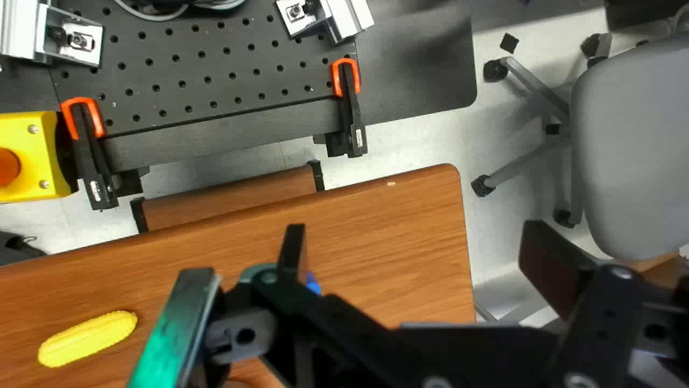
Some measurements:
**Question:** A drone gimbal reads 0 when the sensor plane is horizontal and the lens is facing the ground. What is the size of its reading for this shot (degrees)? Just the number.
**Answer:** 17

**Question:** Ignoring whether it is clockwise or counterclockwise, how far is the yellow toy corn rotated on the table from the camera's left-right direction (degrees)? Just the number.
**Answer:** 16

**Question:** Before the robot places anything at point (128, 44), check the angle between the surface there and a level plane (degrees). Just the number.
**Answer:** 1

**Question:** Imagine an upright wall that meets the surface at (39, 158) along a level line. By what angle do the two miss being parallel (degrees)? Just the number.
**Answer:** 88

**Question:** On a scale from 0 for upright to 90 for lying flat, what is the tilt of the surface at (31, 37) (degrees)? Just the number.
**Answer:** 89

